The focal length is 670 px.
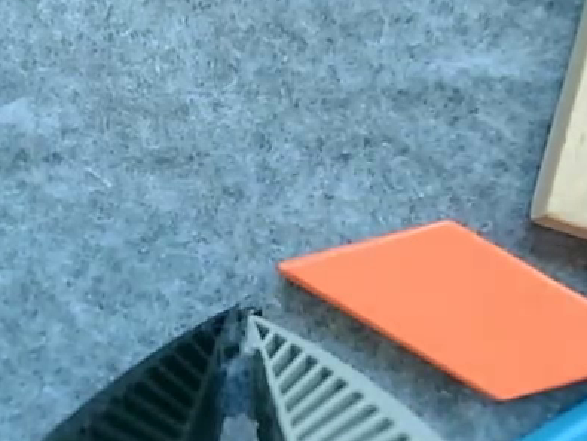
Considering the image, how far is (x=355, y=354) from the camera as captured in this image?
13.1 centimetres

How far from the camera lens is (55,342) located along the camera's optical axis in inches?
5.10

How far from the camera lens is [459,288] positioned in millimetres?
125

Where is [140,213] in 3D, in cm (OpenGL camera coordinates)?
(-3.0, 0.1, -13.2)

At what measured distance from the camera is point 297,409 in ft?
0.32

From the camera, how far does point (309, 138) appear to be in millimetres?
135

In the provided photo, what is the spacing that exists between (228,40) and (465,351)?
0.250ft

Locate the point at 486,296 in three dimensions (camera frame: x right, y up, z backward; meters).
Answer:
(0.036, -0.014, -0.125)

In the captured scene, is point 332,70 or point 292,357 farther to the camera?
point 332,70

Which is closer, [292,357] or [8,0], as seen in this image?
[292,357]

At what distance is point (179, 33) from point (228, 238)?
0.04 meters

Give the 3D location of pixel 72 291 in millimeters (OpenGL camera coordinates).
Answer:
(-43, -14, -130)

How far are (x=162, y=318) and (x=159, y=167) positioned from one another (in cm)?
3.0

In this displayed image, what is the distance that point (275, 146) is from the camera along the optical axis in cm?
13.5

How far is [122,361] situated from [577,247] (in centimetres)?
9.3

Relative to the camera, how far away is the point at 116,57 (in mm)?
135

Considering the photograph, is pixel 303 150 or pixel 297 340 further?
pixel 303 150

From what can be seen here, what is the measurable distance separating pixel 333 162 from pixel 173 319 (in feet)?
0.15

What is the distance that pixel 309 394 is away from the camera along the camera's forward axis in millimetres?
102

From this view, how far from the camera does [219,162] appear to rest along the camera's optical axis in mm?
134

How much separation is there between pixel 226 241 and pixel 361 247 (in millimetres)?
27
